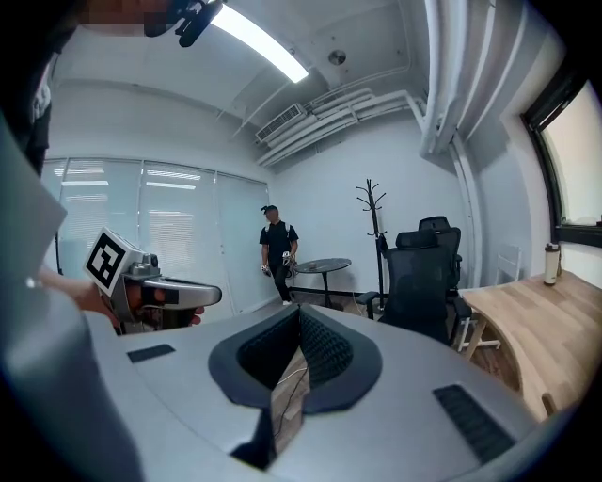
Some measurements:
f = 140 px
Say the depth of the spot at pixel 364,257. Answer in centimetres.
Around 214.0 centimetres.
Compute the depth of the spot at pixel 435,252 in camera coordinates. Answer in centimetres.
Estimated at 88.5 centimetres.
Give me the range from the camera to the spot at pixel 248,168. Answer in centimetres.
Roughly 252.6 centimetres from the viewpoint.
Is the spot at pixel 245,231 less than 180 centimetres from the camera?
No.
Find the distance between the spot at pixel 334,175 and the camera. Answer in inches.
Roughly 90.9 inches from the viewpoint.
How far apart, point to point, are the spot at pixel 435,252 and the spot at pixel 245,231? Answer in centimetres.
Close to 253.6 centimetres.
